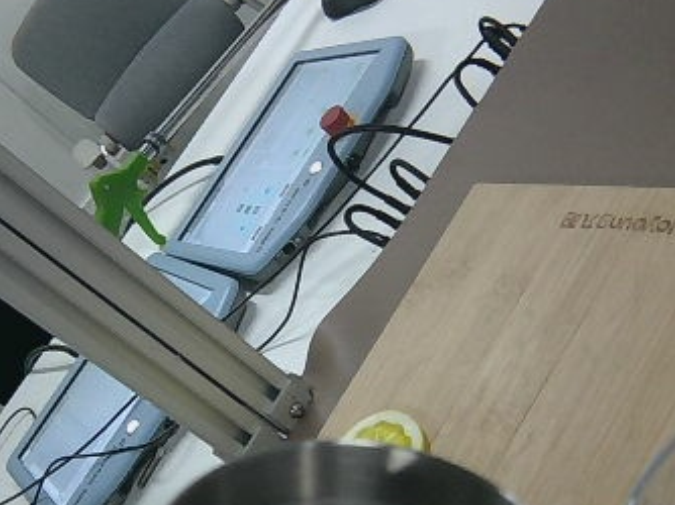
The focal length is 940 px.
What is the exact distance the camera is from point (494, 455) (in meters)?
0.445

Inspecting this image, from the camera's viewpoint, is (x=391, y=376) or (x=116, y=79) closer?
(x=391, y=376)

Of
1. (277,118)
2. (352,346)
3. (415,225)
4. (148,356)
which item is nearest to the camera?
(148,356)

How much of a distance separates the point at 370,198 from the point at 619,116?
327 millimetres

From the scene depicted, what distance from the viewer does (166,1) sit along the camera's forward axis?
2.225 meters

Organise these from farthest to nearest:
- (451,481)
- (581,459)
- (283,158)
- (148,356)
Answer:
1. (283,158)
2. (148,356)
3. (581,459)
4. (451,481)

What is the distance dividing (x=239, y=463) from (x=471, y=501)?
1.96 inches

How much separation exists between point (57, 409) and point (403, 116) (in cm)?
48.4

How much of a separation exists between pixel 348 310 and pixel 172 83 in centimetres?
166.8

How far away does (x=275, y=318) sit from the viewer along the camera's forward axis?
2.880ft

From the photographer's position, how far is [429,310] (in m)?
0.542

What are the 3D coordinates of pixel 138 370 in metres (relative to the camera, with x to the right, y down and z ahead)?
(-0.111, 0.066, 0.517)

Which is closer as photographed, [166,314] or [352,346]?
[166,314]

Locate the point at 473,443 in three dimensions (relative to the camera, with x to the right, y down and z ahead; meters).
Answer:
(0.066, 0.093, 0.457)

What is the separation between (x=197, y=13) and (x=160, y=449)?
1.532 m

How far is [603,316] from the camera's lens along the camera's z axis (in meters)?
0.457

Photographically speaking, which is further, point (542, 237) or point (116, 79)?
point (116, 79)

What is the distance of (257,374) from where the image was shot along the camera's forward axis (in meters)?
0.559

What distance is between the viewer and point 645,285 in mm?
452

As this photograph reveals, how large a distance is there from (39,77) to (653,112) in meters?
1.841

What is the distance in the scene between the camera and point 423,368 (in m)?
0.514

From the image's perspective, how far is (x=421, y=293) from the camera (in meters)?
0.558

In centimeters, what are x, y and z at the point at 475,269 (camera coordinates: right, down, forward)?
(7.7, 1.0, 53.8)
